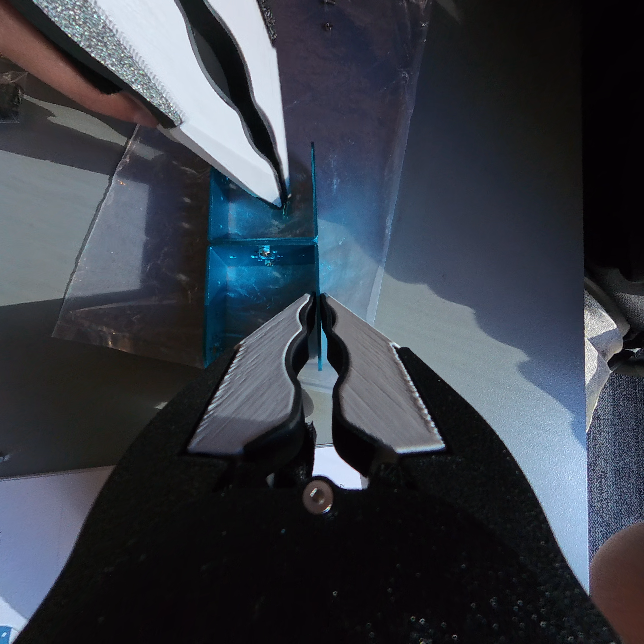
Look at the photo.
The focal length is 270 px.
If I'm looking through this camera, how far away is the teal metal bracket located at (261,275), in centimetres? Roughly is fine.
Around 16 cm.

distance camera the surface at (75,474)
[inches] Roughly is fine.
Around 5 in.

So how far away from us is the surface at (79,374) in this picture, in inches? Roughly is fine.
Around 6 in.

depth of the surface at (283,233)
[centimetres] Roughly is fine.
Around 16 cm.

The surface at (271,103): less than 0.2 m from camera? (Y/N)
Y.

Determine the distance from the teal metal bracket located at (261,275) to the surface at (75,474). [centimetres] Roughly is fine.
Around 14 cm.

